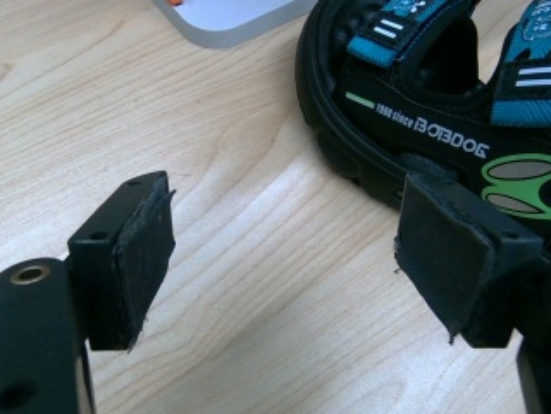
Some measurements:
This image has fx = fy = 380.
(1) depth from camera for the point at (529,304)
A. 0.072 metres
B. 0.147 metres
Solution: A. 0.072 metres
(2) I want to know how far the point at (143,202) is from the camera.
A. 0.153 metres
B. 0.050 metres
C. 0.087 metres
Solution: C. 0.087 metres
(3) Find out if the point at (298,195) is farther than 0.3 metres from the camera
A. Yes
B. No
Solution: B. No
